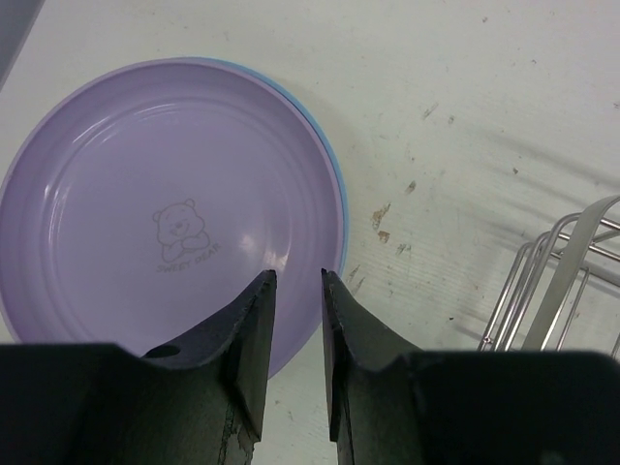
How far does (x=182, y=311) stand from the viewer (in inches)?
9.08

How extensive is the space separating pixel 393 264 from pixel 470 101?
0.408ft

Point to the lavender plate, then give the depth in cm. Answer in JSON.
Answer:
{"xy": [146, 223], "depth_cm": 23.5}

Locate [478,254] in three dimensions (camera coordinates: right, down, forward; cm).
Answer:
(10.7, 1.2, 24.9)

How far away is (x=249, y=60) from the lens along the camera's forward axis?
0.886 feet

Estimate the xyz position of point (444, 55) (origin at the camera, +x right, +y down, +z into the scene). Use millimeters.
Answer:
(89, -125, 261)

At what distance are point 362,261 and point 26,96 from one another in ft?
0.91

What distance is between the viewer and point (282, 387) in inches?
9.86

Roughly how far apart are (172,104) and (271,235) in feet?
0.33

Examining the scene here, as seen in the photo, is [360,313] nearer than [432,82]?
Yes

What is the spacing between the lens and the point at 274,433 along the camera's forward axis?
248mm

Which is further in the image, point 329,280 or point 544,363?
point 329,280

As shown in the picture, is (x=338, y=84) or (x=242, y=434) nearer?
(x=242, y=434)

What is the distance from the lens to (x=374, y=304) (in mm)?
251

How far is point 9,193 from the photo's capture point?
0.719 feet

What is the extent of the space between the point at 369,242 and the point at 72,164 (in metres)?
0.20

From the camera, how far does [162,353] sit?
7.5 centimetres

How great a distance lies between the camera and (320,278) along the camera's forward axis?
0.21m
